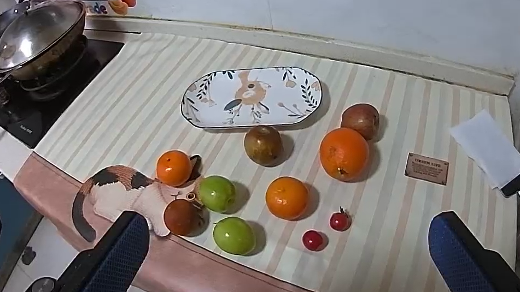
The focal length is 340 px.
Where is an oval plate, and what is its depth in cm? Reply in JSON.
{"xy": [204, 108], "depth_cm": 66.2}
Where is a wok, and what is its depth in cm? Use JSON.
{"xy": [37, 39], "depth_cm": 66.1}
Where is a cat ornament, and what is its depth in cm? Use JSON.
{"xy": [116, 196], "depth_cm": 54.7}
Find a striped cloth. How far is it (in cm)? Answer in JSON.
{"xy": [401, 238], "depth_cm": 45.7}
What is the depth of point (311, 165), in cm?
56.2
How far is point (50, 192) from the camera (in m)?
0.556
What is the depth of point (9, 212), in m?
1.132
